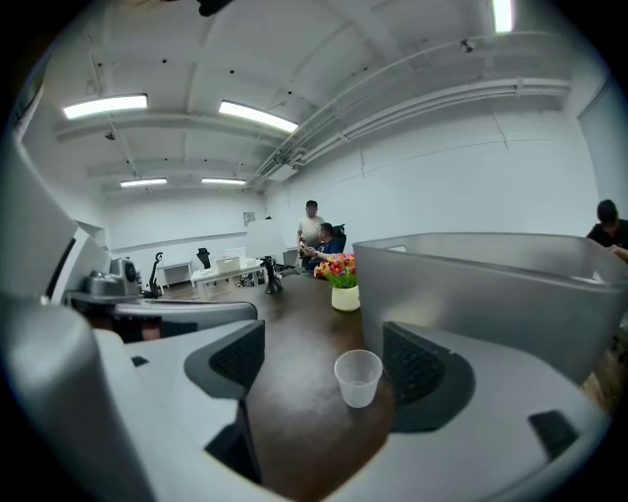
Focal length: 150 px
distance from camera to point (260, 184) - 495 centimeters.
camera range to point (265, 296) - 66 centimeters.
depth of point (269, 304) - 58 centimeters.
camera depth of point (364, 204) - 272 centimeters.
